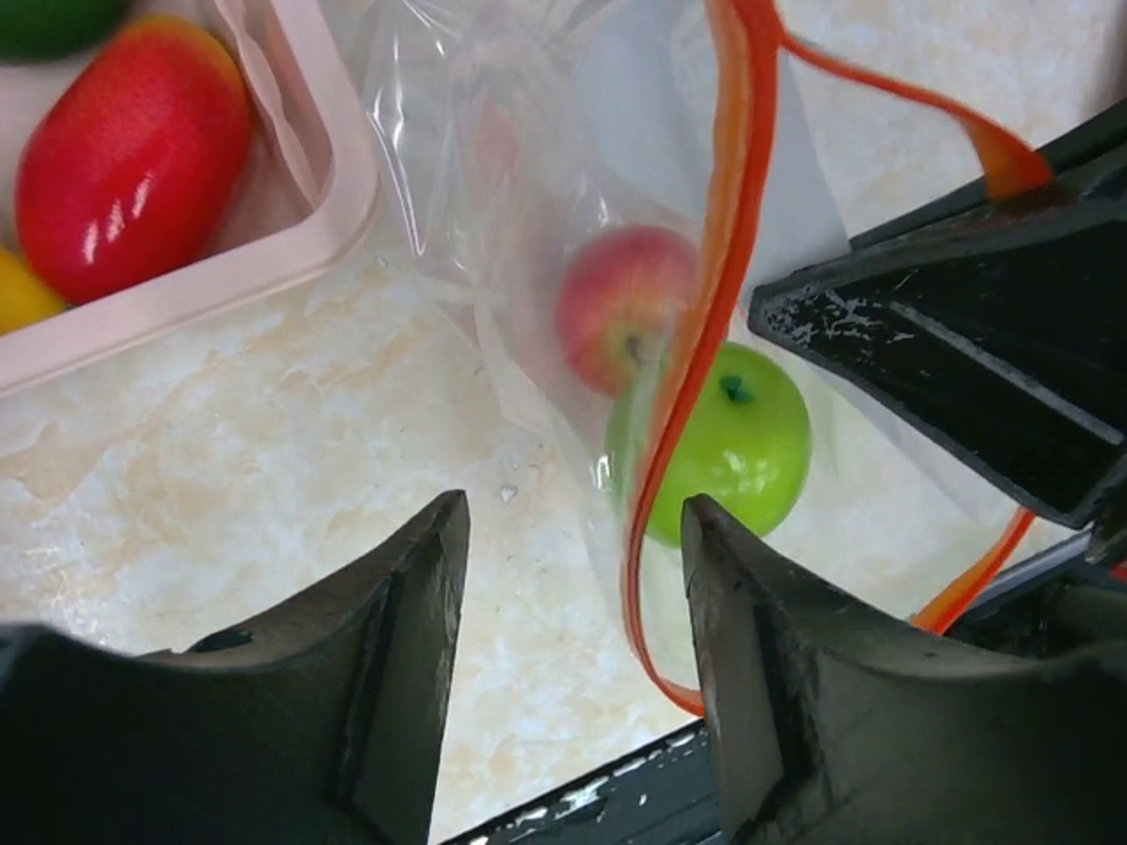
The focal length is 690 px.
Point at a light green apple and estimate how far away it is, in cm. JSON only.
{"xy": [736, 440], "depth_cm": 24.3}
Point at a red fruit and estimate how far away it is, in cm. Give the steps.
Location: (127, 152)
Opposite edges: (41, 277), (231, 60)
Apparent size = √((231 − 41)² + (277 − 60)²) = 288 px
True size ≈ 10.7 cm
Depth = focal length × true size / apparent size = 690 × 10.7 / 288 = 25.6 cm
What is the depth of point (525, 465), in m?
0.36
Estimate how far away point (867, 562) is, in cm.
42.7
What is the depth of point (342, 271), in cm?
32.3
